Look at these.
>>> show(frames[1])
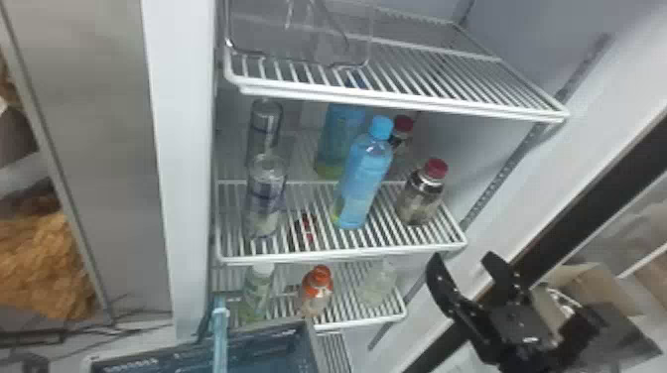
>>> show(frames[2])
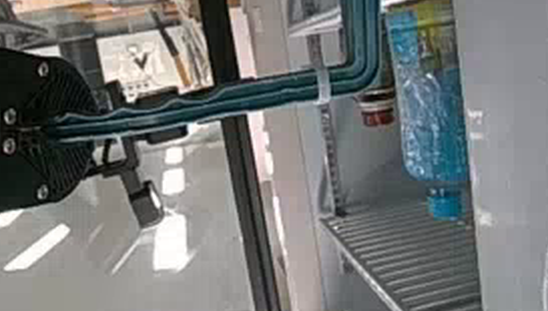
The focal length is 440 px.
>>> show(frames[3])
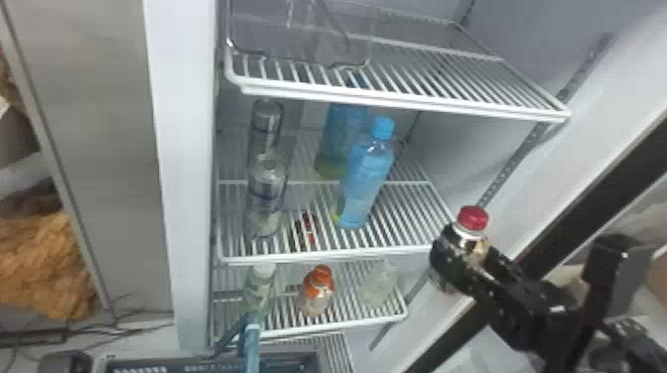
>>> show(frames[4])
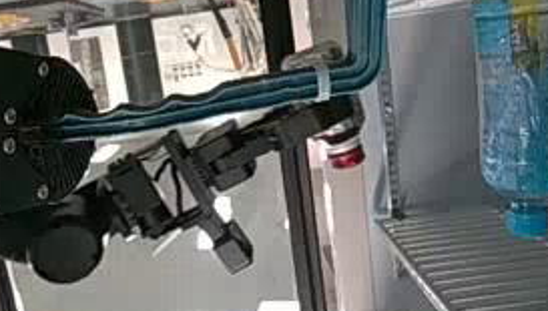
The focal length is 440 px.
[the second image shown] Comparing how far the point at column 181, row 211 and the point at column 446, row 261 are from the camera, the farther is the point at column 181, row 211.
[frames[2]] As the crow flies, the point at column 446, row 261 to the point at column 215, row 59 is 399 mm.
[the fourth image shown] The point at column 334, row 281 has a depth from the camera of 684 mm.
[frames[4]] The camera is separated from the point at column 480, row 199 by 658 mm.
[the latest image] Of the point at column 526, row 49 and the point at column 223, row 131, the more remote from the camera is the point at column 223, row 131.
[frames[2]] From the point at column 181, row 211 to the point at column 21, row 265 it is 281 mm.
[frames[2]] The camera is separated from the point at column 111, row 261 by 711 mm.
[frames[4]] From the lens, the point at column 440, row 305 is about 427 mm away.
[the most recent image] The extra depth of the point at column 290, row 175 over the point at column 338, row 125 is 203 mm.
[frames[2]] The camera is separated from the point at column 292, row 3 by 618 mm.
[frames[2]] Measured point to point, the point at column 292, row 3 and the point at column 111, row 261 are 504 mm apart.
